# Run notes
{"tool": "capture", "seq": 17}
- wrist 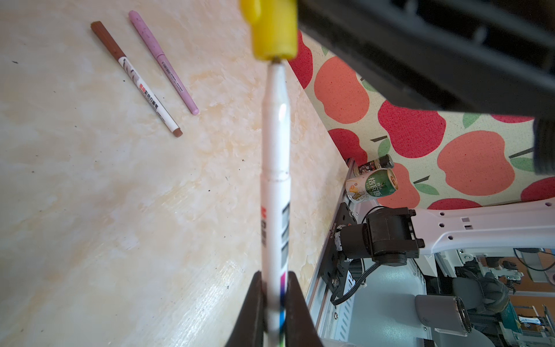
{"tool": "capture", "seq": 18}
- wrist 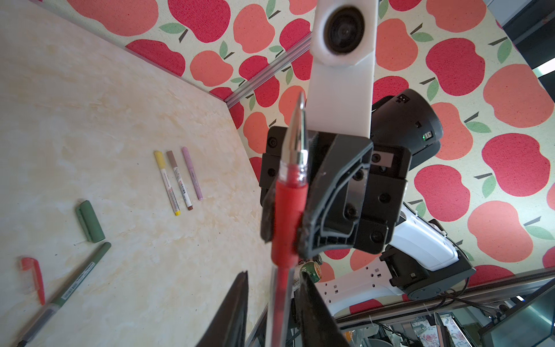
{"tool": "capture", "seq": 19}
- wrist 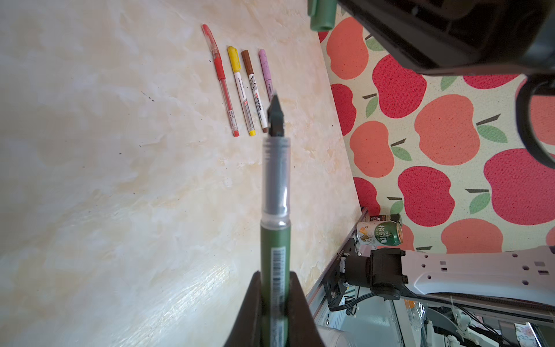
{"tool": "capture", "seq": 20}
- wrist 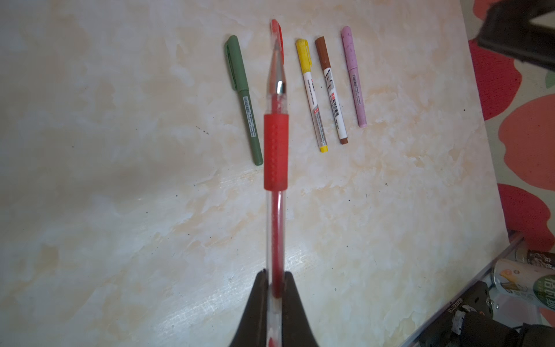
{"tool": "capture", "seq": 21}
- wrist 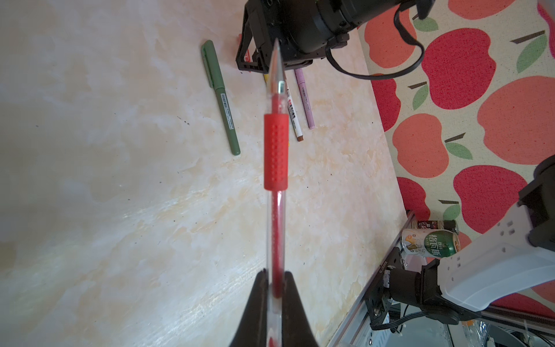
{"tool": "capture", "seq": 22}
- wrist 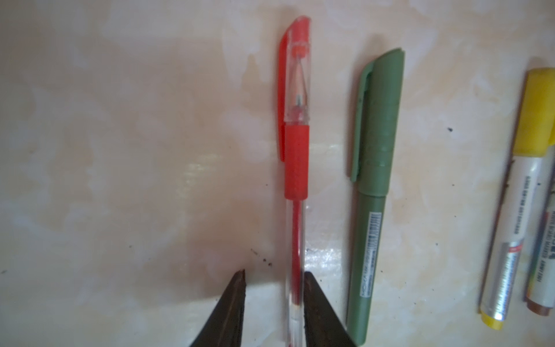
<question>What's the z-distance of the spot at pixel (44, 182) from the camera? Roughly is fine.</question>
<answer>approximately 78 mm</answer>
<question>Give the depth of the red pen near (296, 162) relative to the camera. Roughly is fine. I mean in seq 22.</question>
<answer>approximately 81 mm</answer>
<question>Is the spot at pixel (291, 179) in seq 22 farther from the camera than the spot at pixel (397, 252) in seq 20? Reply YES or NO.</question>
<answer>NO</answer>
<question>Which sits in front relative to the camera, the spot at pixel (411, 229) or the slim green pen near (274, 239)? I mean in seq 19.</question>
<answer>the slim green pen near (274, 239)</answer>
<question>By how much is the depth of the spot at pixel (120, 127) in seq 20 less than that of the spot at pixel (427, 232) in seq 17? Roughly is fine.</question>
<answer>122 mm</answer>
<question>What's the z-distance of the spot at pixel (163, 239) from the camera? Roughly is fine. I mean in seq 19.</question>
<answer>approximately 204 mm</answer>
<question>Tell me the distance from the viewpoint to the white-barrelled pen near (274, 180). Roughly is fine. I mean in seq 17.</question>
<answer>approximately 60 mm</answer>
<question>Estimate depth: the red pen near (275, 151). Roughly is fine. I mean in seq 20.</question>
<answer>approximately 78 mm</answer>
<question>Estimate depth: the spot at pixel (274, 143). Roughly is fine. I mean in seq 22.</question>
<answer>approximately 89 mm</answer>
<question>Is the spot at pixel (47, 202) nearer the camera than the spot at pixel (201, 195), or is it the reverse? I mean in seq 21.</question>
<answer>the spot at pixel (47, 202)</answer>
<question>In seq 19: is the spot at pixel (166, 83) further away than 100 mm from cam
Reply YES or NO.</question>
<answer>YES</answer>
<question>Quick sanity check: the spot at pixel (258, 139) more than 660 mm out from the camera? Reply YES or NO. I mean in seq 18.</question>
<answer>YES</answer>
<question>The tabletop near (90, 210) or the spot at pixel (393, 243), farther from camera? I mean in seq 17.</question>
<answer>the spot at pixel (393, 243)</answer>
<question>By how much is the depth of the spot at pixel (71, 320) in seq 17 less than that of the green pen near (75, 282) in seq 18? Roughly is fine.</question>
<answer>91 mm</answer>
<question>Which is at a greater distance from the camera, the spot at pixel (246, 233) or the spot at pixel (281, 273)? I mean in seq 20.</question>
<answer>the spot at pixel (246, 233)</answer>
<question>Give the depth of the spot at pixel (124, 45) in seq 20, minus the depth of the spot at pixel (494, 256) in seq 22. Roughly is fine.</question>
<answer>70 mm</answer>
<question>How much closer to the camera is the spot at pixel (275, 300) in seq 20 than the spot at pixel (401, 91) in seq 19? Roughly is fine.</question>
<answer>516 mm</answer>
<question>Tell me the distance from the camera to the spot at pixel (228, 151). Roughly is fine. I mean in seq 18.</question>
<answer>approximately 718 mm</answer>
